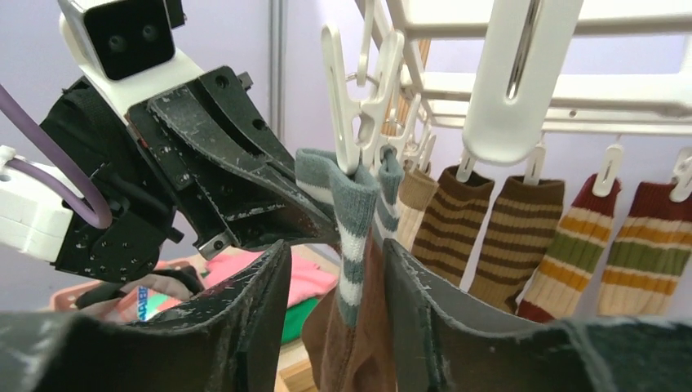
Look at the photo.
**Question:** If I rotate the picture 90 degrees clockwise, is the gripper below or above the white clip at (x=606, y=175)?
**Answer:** above

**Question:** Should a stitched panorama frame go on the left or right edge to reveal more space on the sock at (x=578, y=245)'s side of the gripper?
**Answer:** right

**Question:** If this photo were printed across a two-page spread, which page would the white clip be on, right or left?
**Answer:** right

